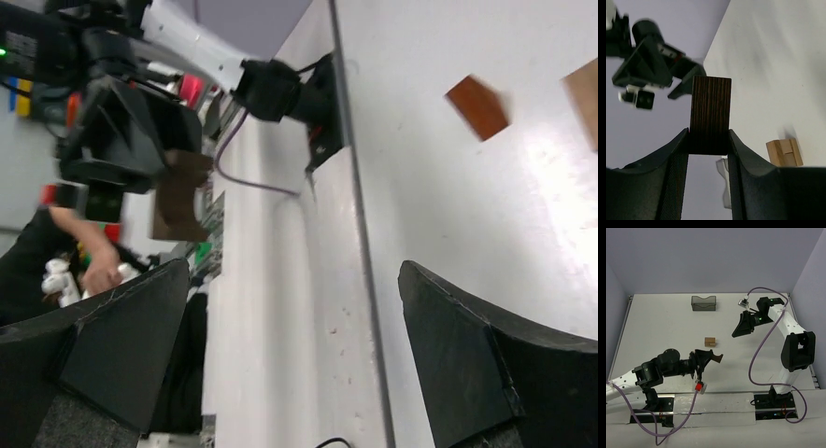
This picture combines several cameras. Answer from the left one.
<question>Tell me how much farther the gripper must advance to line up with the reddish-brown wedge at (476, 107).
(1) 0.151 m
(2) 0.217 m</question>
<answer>2</answer>
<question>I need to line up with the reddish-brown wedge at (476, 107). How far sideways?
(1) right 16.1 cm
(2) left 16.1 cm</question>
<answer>1</answer>
